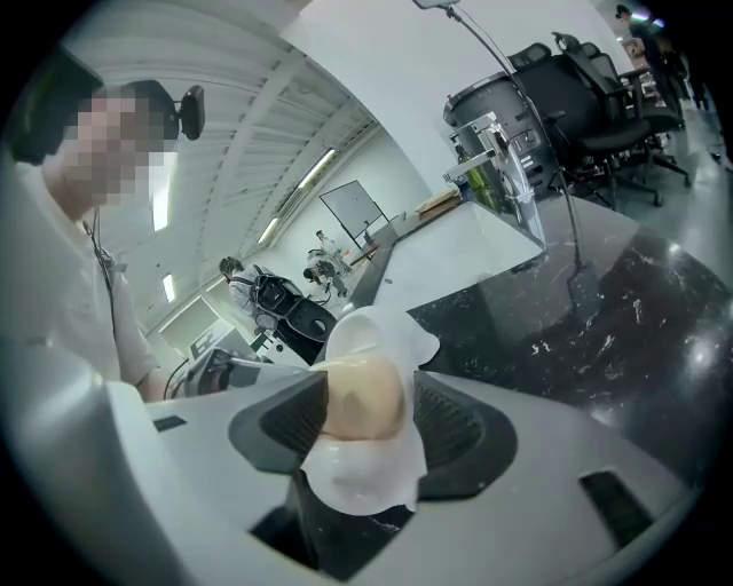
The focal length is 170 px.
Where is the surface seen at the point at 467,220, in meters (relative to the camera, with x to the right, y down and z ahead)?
(0.264, -0.180, 0.409)

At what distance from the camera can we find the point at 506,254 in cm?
21.3

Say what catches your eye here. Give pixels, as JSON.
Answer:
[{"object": "soap", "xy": [364, 396]}, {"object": "dish", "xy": [368, 476]}]

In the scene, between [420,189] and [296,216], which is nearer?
[420,189]

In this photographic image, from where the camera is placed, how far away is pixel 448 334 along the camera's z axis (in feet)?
0.55

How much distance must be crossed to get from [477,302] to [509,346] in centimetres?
6.7

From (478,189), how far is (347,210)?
2.73 metres

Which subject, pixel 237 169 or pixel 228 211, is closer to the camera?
pixel 237 169

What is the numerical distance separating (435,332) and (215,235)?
14.148ft

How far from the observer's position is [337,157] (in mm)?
3523

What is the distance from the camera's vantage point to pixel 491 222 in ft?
1.02

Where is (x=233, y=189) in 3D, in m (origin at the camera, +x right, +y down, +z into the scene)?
(-2.321, -1.683, 2.272)

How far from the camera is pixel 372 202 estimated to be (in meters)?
3.40

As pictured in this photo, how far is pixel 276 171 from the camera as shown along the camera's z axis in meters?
2.84

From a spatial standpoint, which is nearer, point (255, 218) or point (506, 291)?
point (506, 291)

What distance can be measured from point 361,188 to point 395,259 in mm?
3382

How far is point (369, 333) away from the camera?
14.9 cm

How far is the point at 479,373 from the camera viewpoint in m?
0.11
